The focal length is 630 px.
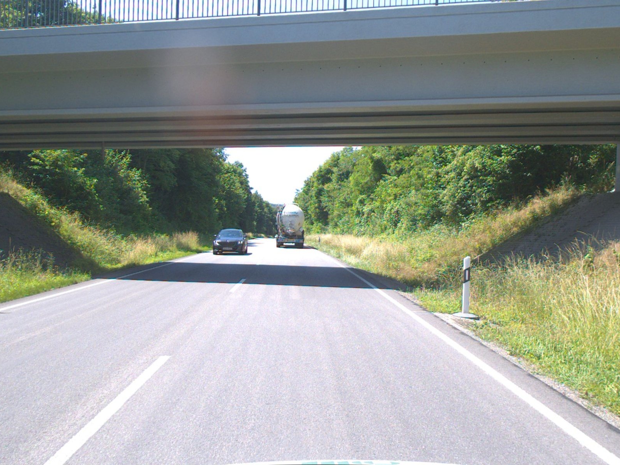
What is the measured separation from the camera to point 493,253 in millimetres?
24589

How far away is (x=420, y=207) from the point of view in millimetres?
40114

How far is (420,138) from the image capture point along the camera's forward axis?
80.7 feet

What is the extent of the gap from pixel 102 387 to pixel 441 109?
14.5 m

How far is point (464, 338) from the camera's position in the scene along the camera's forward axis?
29.6 feet

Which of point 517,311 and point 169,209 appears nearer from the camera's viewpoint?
point 517,311

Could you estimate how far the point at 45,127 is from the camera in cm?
2309

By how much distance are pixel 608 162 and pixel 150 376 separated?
84.6ft

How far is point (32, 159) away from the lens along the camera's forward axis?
33009 millimetres

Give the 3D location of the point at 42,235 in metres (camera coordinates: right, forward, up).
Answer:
(-11.91, 28.06, -0.13)

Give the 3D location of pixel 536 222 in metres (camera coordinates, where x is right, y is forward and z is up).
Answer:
(9.03, 24.86, 0.38)

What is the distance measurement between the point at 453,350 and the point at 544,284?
193 inches

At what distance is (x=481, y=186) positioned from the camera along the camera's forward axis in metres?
30.3

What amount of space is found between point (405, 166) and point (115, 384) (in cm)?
4379

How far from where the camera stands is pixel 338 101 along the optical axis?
1865 cm

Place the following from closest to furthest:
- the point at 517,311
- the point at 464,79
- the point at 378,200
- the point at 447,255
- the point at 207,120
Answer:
the point at 517,311
the point at 464,79
the point at 207,120
the point at 447,255
the point at 378,200

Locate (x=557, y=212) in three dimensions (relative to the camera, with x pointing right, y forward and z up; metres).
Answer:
(9.57, 24.06, 0.72)

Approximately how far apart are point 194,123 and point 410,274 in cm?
1095

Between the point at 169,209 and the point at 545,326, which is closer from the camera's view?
the point at 545,326

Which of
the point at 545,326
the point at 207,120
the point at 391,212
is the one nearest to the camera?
the point at 545,326

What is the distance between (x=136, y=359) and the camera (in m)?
7.38

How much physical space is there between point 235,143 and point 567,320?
1873 centimetres

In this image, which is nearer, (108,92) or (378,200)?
(108,92)
